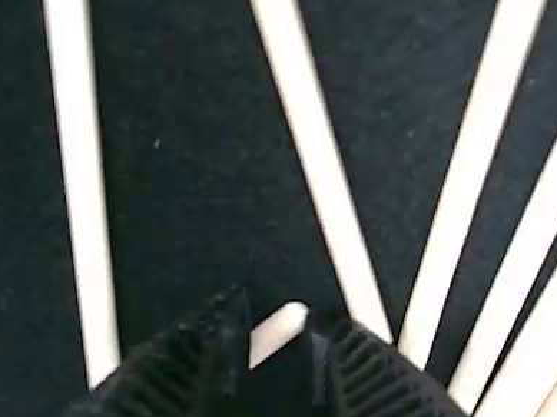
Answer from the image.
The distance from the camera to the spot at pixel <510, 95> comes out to 101 mm.
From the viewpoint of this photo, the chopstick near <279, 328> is 120 mm away.
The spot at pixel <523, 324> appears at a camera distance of 115 mm.
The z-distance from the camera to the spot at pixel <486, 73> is 101 mm.
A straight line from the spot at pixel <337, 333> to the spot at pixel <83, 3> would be 69 mm long.
